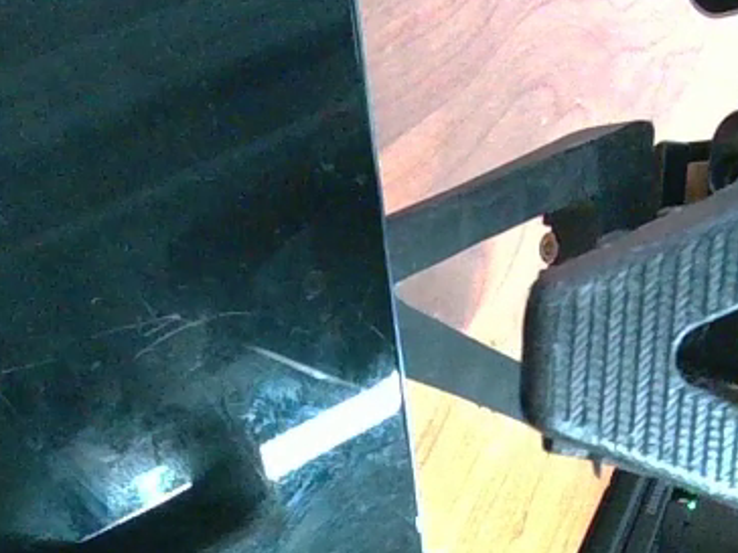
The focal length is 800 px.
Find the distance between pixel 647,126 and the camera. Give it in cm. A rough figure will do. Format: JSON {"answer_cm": 16}
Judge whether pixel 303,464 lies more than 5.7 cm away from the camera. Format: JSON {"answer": true}
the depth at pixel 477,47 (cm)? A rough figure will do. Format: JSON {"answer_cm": 20}
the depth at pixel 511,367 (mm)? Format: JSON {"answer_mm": 145}
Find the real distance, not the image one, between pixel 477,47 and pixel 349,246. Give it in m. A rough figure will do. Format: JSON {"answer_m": 0.11}
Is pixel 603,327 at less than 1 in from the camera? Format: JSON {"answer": false}
